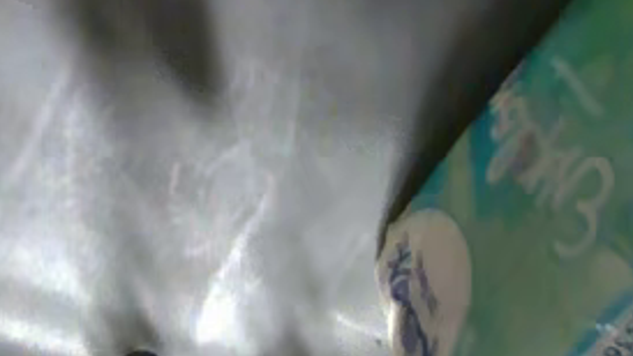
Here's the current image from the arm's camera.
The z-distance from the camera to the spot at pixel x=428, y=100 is 13.1 centimeters.
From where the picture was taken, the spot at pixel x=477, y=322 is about 10.4 centimeters away.
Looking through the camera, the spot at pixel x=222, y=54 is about 12.5 centimeters away.
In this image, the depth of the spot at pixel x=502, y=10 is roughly 12.4 centimeters.
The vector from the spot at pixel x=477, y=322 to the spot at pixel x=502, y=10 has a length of 5.4 centimeters.
